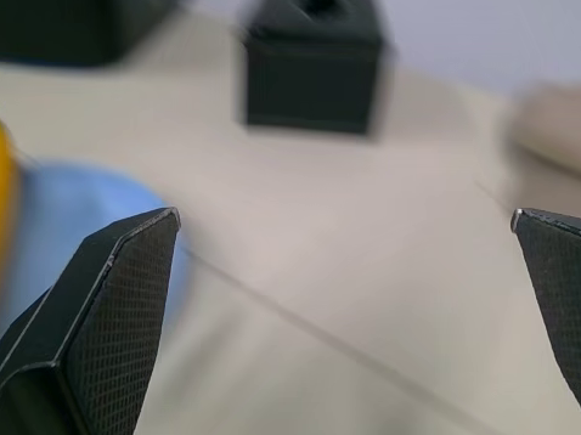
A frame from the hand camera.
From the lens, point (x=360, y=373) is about 9.2 in away.
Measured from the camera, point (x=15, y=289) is 9.7 in away.
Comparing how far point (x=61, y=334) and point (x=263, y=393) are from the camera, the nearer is point (x=61, y=334).
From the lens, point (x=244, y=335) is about 9.6 in away.
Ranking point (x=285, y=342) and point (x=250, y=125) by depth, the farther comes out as point (x=250, y=125).
